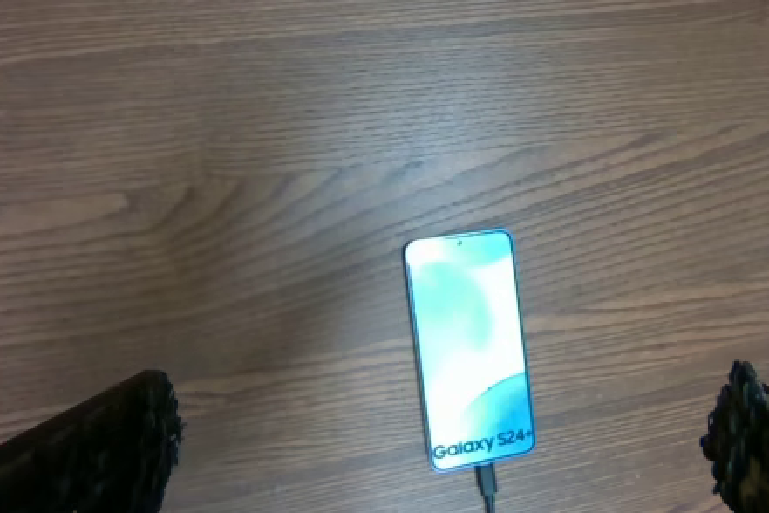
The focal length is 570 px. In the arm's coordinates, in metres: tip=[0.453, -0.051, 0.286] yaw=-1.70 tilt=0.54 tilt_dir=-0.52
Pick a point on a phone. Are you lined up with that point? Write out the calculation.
Phone: pixel (475, 383)
Where the gripper would land: (352, 270)
Gap right in the picture ≈ 0.084 m
Gap up in the picture ≈ -0.077 m
Picture right, in the arm's axes = (cos(yaw), sin(yaw)) = (cos(-1.70), sin(-1.70)) = (-0.129, -0.992)
Picture up, in the arm's axes = (-sin(yaw), cos(yaw)) = (0.992, -0.129)
Move = gap right * picture right + gap up * picture up = 0.084 * (-0.129, -0.992) + (-0.077) * (0.992, -0.129) = (-0.087, -0.073) m
New position = tip + move = (0.453, -0.051) + (-0.087, -0.073) = (0.366, -0.124) m
Length of the move = sqrt((-0.087)^2 + (-0.073)^2) = 0.114 m
Lined up (within 0.02 m)? 0.114 >= 0.02, so no
